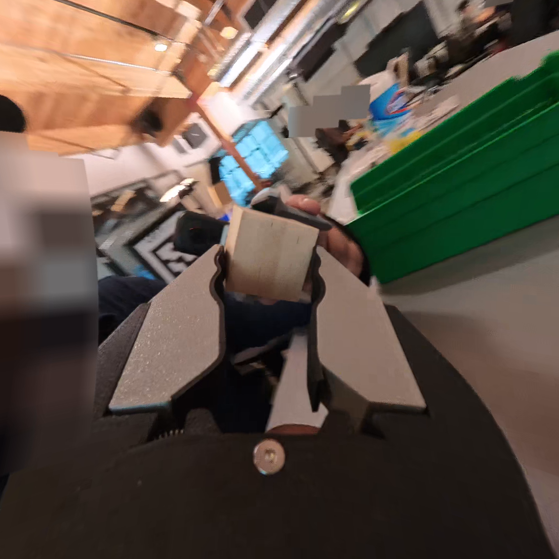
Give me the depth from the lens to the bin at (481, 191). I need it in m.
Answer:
That's 0.267 metres.
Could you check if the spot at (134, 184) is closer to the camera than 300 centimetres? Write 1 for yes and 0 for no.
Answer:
0
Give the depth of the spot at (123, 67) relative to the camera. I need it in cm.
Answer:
Estimated at 355.3 centimetres.
